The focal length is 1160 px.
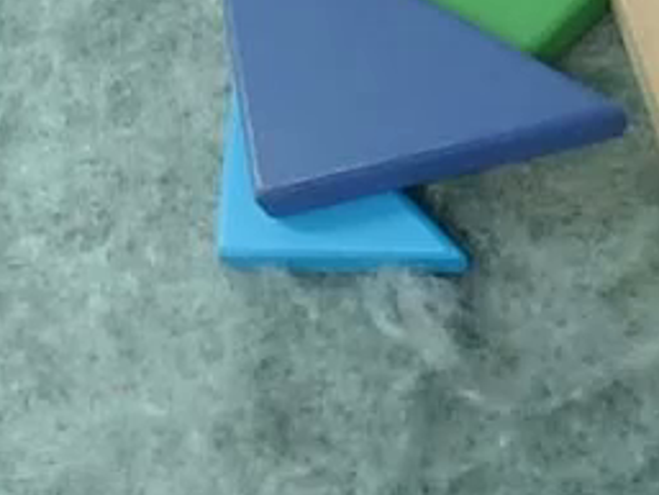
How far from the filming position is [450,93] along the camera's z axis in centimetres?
14.2

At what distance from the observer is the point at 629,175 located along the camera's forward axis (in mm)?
152

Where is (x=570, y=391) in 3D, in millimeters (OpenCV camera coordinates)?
(31, 18, 146)

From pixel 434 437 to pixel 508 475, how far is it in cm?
1.1

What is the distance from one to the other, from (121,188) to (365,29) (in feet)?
0.151

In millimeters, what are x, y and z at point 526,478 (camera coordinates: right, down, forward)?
(25, 29, 143)

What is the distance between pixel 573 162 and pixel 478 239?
16 millimetres

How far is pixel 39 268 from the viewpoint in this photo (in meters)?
0.171

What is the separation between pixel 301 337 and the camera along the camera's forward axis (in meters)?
0.159

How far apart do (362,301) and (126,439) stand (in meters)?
0.038

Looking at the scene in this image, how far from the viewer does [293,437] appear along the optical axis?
0.156 metres

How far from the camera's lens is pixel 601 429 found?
143 millimetres

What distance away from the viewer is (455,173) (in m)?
0.145

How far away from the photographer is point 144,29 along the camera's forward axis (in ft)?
0.585

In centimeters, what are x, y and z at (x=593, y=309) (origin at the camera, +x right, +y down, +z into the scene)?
(3.4, 0.8, 14.8)

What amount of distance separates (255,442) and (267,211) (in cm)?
3.3

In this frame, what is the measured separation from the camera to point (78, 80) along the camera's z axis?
0.179m

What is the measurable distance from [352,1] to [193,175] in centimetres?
3.7
